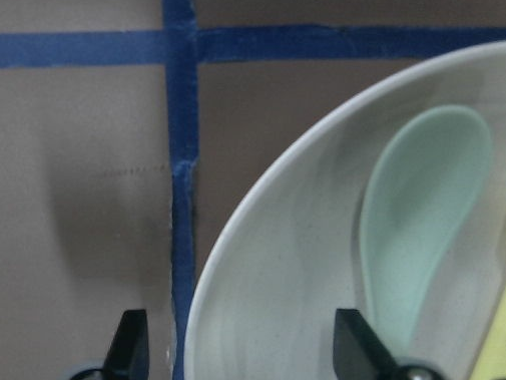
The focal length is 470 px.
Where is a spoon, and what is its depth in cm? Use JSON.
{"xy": [431, 171], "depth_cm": 15.5}
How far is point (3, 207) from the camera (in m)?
0.157
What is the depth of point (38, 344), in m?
0.177
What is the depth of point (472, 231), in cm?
17.0
